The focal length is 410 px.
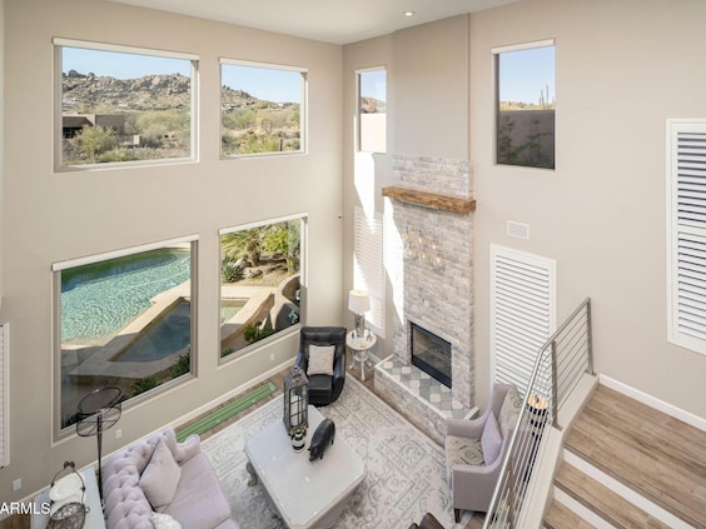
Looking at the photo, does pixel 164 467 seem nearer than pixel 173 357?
Yes

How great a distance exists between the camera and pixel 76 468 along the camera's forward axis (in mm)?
5946

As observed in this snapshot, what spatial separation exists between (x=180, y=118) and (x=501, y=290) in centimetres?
570

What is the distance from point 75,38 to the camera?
534 centimetres

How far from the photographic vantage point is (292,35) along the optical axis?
299 inches

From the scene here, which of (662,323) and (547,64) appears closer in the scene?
(662,323)

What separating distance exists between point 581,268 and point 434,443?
354 cm

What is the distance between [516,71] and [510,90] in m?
0.25

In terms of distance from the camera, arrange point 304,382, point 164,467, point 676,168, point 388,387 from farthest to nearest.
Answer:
point 388,387
point 304,382
point 164,467
point 676,168

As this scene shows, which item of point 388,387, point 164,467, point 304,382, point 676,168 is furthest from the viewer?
point 388,387

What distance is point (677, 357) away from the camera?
14.2 ft

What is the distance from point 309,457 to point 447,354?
117 inches

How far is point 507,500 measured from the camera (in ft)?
12.2

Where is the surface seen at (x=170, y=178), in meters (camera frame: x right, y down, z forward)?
(-2.84, -1.35, 6.44)

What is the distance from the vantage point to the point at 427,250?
713 centimetres

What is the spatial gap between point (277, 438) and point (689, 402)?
16.7ft

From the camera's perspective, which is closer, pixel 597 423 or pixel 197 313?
pixel 597 423

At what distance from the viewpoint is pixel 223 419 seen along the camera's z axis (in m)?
7.16

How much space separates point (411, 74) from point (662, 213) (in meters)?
4.49

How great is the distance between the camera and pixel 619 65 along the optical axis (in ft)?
14.8

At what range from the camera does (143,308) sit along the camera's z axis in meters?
6.52

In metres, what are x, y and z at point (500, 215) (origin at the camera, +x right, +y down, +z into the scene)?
(2.18, -0.72, 6.01)

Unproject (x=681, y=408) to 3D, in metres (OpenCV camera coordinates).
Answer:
(3.53, 1.55, 4.32)
